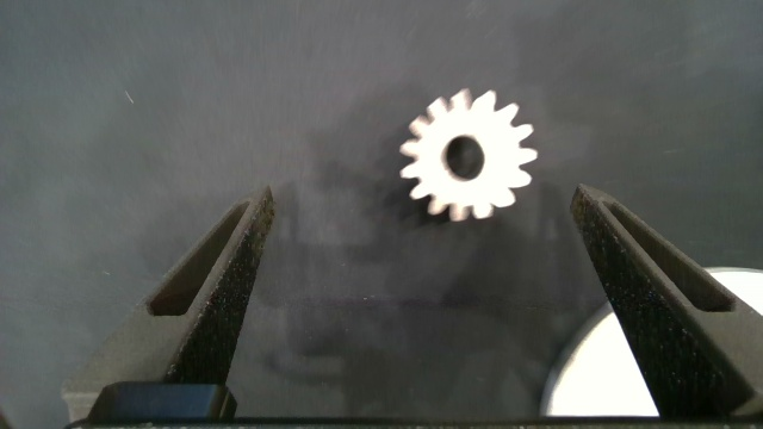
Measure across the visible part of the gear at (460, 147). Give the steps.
Actual span ≈ 4.2 cm
Opposite edges: (428, 112), (512, 203)
Span in the image = √((512 - 428)² + (203 - 112)²) = 124 px
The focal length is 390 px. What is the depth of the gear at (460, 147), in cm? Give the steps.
Distance = focal length × actual span / span in the image = 390 × 4.2 / 124 = 13.2 cm
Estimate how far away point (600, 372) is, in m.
0.15
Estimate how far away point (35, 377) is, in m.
0.18
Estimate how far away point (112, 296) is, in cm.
17.3
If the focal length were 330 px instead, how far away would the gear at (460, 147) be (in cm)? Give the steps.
Distance = focal length × actual span / span in the image = 330 × 4.2 / 124 = 11.2 cm
